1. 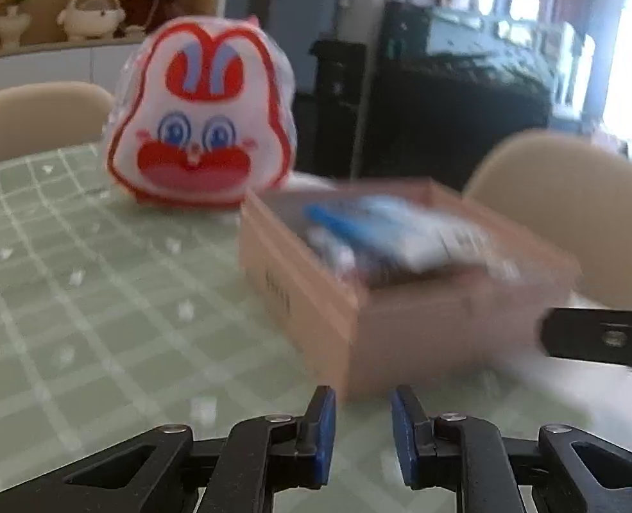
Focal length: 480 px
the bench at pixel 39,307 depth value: 32.4 cm
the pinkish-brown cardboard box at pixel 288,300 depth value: 31.6 cm
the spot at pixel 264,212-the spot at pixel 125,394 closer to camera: the spot at pixel 125,394
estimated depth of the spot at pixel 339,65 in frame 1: 234.4 cm
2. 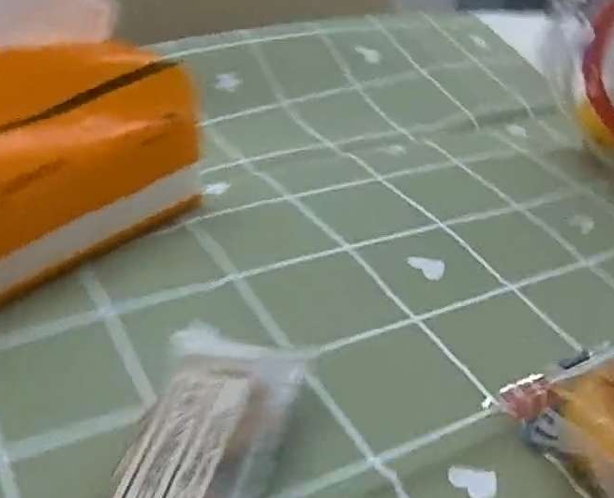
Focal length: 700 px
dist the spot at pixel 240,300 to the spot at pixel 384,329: 5.3 cm
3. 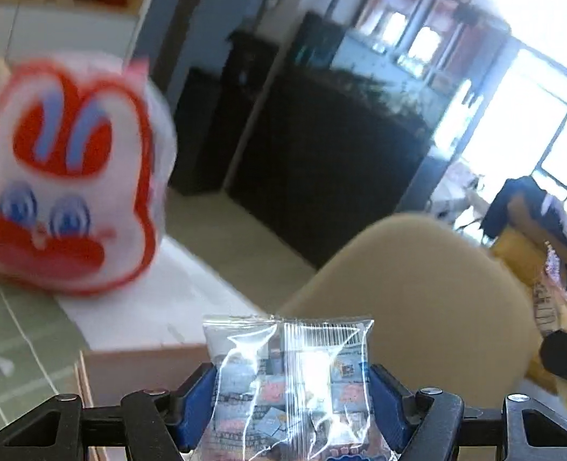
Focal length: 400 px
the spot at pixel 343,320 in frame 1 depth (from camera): 25.1 cm
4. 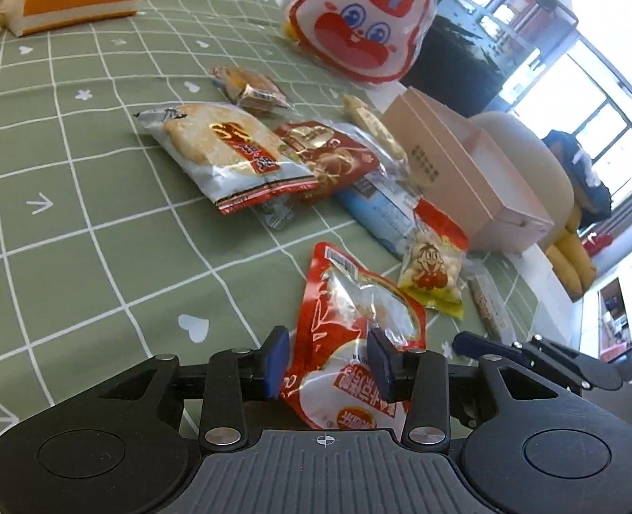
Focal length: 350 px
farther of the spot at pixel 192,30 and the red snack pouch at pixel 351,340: the spot at pixel 192,30
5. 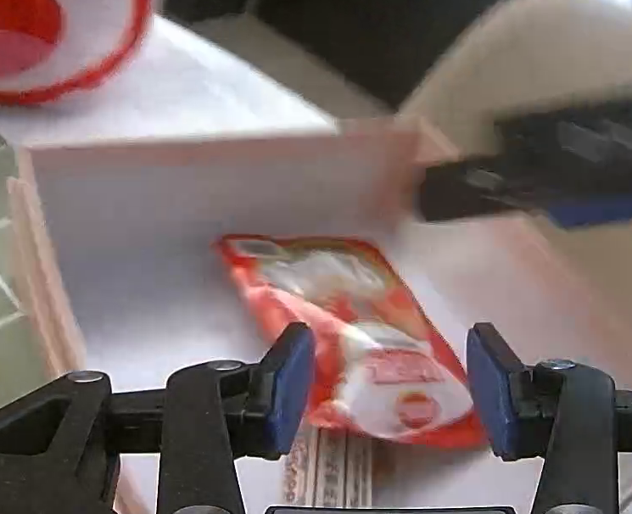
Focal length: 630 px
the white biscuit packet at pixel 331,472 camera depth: 22.5 cm
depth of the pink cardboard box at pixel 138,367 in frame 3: 25.3 cm
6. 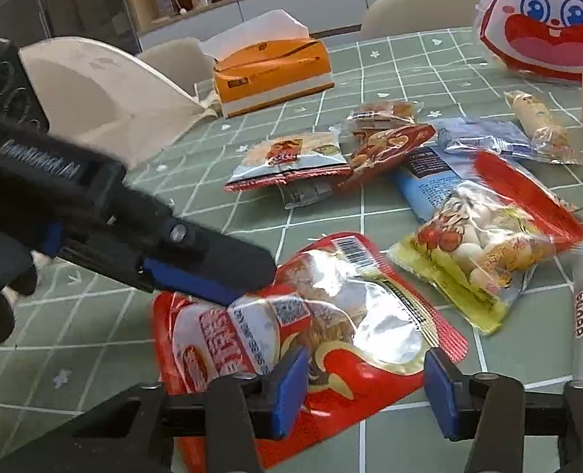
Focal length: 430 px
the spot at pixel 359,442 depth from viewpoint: 14.4 cm
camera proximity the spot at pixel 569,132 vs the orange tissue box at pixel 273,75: the spot at pixel 569,132
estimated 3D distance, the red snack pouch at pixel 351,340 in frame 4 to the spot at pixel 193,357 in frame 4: 7.1 cm
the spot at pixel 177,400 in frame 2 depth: 20.1 cm
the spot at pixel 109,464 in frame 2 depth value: 18.6 cm
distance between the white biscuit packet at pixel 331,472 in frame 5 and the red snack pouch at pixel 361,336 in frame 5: 5.6 cm
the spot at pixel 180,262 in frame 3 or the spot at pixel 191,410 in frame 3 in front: the spot at pixel 191,410 in frame 3
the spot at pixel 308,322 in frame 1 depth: 29.2 cm
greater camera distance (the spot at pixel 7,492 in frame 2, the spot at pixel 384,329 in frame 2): the spot at pixel 384,329 in frame 2
